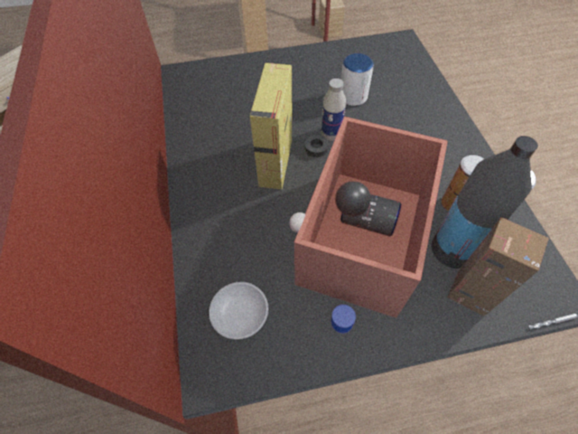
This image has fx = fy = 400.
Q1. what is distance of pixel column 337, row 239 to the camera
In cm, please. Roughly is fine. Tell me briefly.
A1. About 83cm.

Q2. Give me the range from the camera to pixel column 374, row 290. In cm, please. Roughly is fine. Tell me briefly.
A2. The depth is 68cm.

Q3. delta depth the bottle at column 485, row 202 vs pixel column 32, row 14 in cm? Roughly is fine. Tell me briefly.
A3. 20cm more distance.

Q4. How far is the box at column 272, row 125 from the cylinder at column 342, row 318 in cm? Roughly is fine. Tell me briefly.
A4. 37cm

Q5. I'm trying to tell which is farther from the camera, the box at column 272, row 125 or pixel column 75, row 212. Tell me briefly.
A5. That's the box at column 272, row 125.

